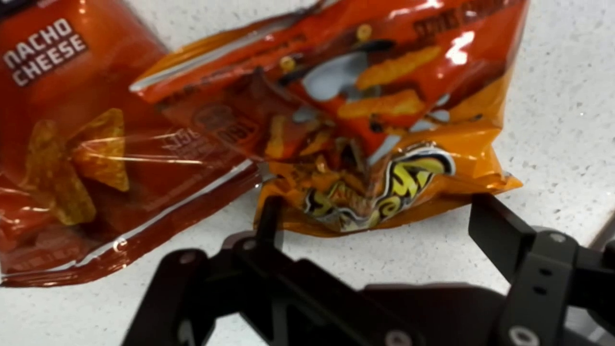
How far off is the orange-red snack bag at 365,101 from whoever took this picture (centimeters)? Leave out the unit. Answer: 10.0
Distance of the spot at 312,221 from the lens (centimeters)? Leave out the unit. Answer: 15.4
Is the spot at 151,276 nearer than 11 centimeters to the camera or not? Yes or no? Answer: no
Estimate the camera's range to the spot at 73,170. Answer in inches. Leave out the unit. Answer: 5.4
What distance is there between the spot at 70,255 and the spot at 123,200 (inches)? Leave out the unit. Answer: 1.4
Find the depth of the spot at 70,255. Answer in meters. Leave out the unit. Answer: 0.156
